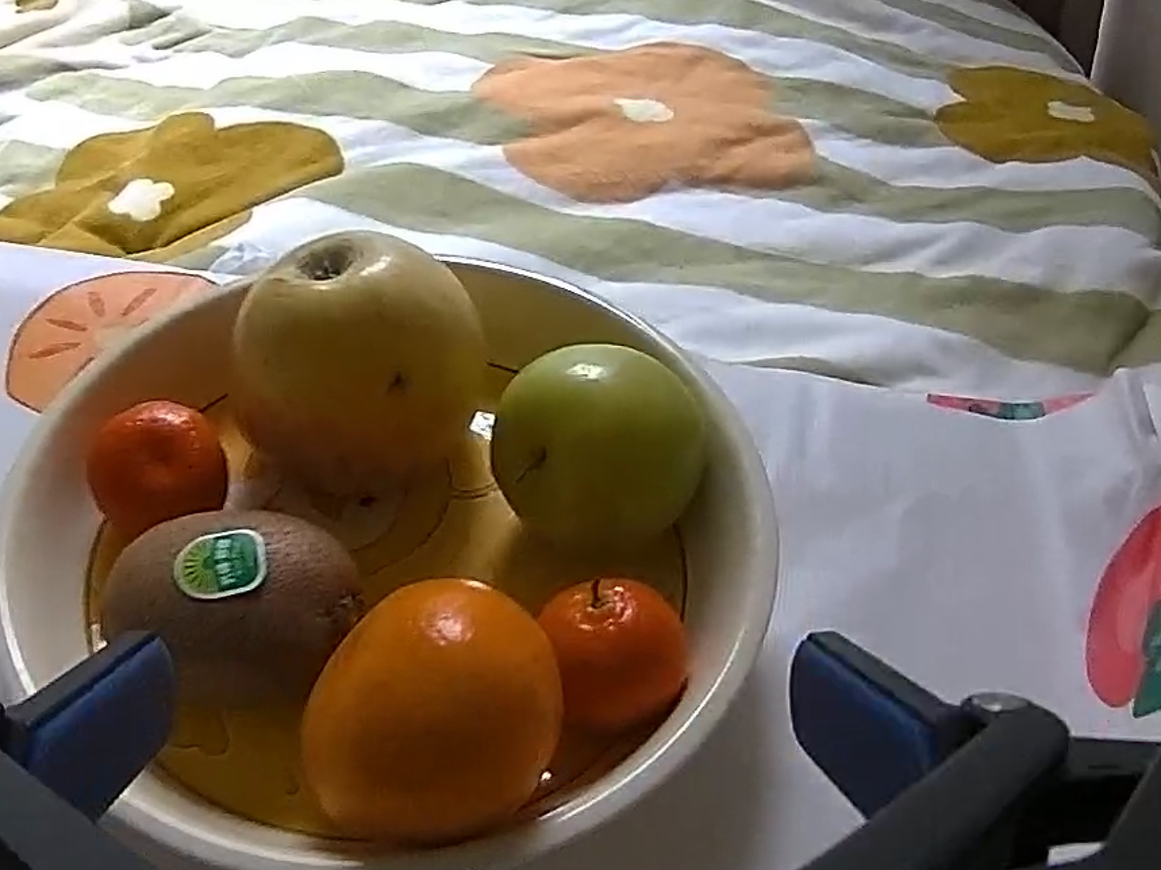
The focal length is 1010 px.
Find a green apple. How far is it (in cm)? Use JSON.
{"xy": [598, 447], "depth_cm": 24.4}
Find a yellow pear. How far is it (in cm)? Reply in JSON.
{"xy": [361, 373], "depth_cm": 25.4}
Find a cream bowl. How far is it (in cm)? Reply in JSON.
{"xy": [30, 454], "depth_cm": 25.8}
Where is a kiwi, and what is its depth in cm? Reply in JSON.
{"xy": [233, 589], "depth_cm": 21.7}
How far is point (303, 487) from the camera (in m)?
0.286
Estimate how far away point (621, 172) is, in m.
0.749
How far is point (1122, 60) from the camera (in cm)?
105.8
